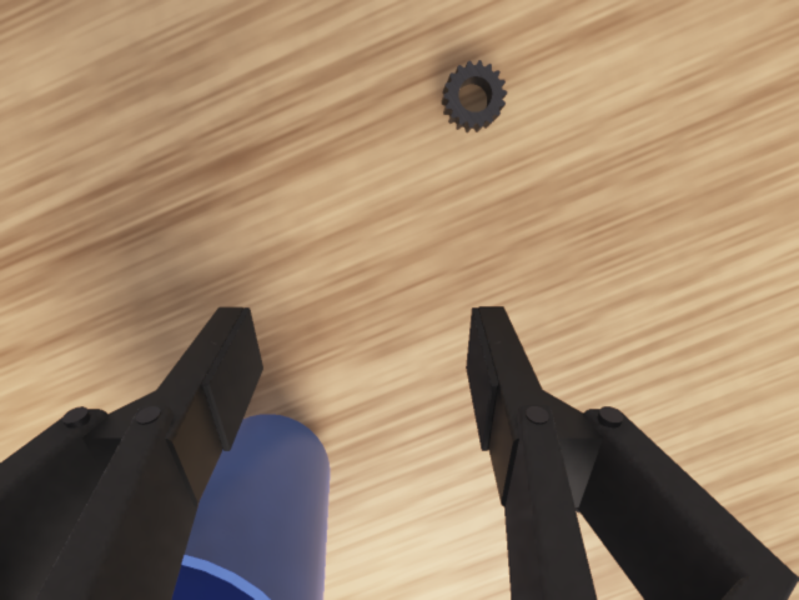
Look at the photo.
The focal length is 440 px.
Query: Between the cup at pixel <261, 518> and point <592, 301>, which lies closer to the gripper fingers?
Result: The cup at pixel <261, 518> is nearest.
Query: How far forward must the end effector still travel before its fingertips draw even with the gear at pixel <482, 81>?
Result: Something like 10.8 centimetres.
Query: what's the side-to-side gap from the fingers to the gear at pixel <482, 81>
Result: Something like 4.8 centimetres right.
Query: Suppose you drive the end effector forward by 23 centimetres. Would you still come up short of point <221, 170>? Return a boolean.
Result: false
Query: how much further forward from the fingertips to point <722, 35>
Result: About 12.5 centimetres, forward only.
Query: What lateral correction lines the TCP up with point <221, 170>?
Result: 7.3 centimetres left.
